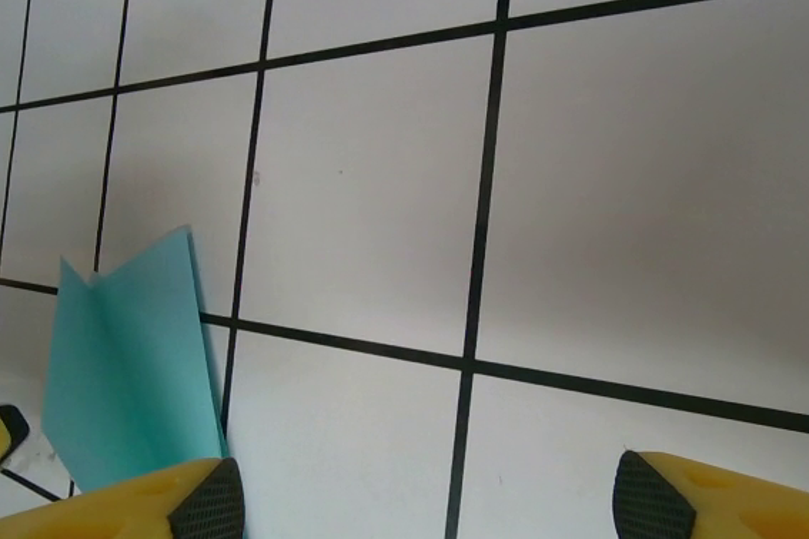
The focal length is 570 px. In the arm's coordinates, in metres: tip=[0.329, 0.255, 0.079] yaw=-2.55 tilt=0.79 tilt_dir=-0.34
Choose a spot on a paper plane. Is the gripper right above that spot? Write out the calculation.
Paper plane: at (133, 372)
Spot straight below the gripper: (558, 435)
Offset right in the image: about -0.187 m
Offset up in the image: about 0.017 m
Image right, in the arm's axes = (cos(yaw), sin(yaw)) = (cos(-2.55), sin(-2.55)) = (-0.830, -0.558)
Image up, in the arm's axes = (-sin(yaw), cos(yaw)) = (0.558, -0.830)
Move = offset right * image right + offset up * image up = -0.187 * (-0.830, -0.558) + 0.017 * (0.558, -0.830) = (0.165, 0.090) m
New position = tip + move = (0.329, 0.255) + (0.165, 0.090) = (0.494, 0.345) m
Length of the move = sqrt(0.165^2 + 0.090^2) = 0.188 m
Lined up (within 0.02 m)? 0.188 >= 0.02, so no
